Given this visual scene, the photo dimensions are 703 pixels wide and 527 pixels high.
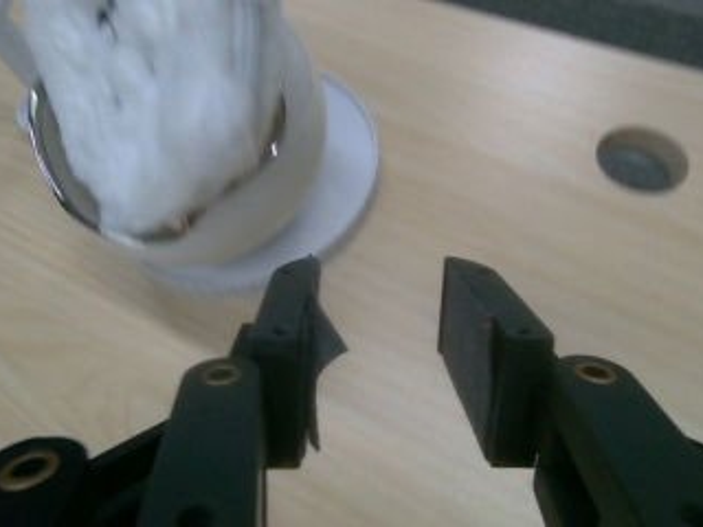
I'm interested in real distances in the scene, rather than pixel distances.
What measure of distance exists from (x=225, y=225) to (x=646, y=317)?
8.15 inches

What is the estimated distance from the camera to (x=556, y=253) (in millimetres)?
258

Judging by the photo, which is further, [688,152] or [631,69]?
[631,69]

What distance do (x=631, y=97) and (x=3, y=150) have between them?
0.42m

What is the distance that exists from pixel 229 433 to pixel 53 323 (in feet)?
0.83

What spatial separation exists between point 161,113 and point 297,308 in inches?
4.14

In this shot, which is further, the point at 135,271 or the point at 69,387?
the point at 135,271

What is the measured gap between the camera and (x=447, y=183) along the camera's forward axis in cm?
28.4

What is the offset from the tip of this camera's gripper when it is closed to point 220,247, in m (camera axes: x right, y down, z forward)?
(-0.064, -0.014, 0.099)

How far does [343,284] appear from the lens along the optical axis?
259mm

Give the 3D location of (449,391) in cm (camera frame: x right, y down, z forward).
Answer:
(4.6, 6.1, 22.9)

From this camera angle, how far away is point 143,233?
193 mm

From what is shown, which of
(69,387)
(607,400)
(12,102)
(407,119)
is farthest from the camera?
(12,102)

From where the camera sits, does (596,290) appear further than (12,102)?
No

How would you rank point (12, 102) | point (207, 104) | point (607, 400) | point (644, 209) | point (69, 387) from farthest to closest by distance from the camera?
point (12, 102) > point (644, 209) > point (69, 387) > point (207, 104) > point (607, 400)

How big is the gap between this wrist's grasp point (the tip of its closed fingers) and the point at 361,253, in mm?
155

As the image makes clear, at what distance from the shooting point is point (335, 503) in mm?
211

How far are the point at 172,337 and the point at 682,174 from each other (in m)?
0.30

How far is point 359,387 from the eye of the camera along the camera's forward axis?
0.23 metres

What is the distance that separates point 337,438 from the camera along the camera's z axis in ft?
0.73

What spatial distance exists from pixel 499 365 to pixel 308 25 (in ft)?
1.15

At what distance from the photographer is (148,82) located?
0.17 m

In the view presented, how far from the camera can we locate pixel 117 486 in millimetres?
63

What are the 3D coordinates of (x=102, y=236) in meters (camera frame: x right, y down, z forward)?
(-0.108, -0.012, 0.202)

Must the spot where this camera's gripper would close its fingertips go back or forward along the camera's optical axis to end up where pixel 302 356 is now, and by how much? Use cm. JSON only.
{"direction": "back", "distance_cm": 3.5}

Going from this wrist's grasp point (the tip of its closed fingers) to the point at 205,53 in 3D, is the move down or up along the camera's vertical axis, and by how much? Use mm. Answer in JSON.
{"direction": "up", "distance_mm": 68}

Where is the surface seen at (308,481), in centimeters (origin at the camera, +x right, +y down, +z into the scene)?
(-2.0, 9.9, 21.6)
